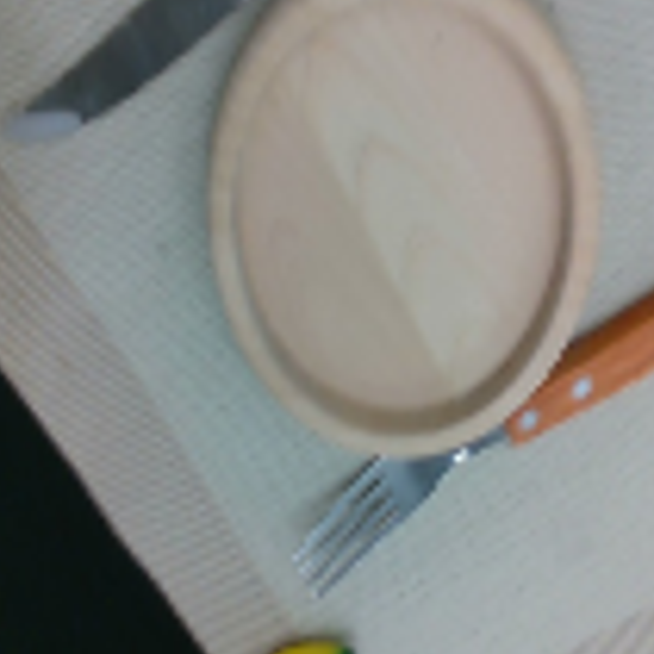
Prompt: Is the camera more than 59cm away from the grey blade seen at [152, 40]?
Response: no

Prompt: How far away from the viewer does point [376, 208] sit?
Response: around 24.9cm

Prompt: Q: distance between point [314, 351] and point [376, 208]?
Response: around 4.4cm

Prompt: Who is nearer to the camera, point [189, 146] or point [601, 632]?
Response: point [189, 146]

